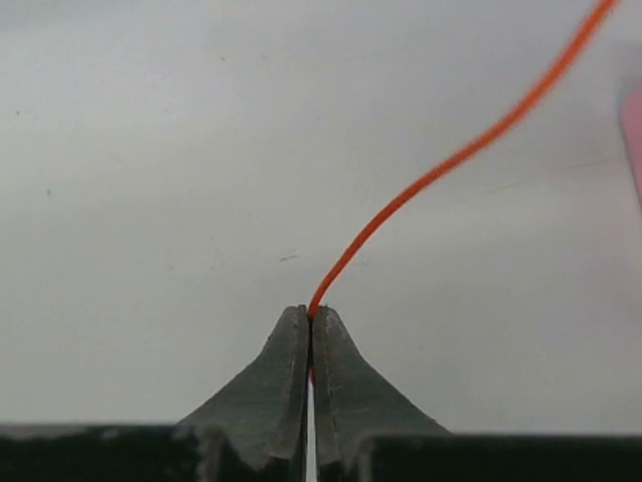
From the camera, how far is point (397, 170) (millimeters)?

Somewhere near 391 millimeters.

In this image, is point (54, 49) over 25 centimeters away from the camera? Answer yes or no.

Yes.

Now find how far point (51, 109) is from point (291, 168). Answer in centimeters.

I get 15.5 centimeters.

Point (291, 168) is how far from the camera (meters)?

0.382 meters or so.

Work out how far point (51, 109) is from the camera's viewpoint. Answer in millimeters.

The depth is 382 millimeters.

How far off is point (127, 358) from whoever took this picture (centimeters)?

Point (127, 358) sits about 31.9 centimeters away.

